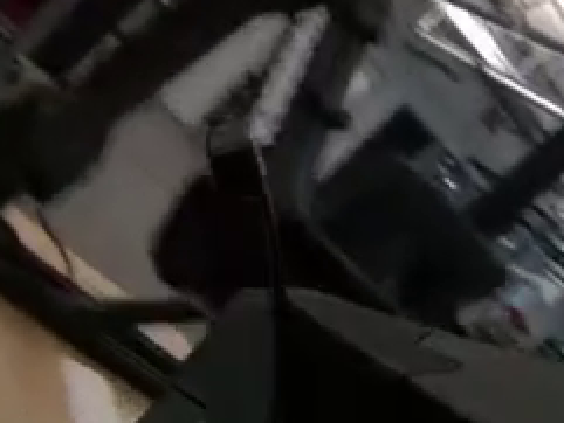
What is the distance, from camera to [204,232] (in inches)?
14.58

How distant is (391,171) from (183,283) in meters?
0.122

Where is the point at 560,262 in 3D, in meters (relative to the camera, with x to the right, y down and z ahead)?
(1.728, 0.319, 4.932)

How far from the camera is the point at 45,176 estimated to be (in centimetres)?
58.7

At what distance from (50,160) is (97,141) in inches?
1.55

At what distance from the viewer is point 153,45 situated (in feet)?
1.789

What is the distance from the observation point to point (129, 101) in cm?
56.4

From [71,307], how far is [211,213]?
1.117 ft

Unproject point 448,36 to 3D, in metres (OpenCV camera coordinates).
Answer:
(1.086, -1.166, 5.111)

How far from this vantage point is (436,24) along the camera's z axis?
5.127m

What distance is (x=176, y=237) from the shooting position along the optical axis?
1.251ft

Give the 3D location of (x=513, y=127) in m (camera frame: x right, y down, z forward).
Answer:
(1.476, -0.546, 5.023)

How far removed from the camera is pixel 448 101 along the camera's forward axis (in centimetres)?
506.6

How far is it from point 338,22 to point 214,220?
15.9 cm

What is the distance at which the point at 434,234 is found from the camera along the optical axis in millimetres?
323

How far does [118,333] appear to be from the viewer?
709 millimetres

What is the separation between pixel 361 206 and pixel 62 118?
32.2 cm
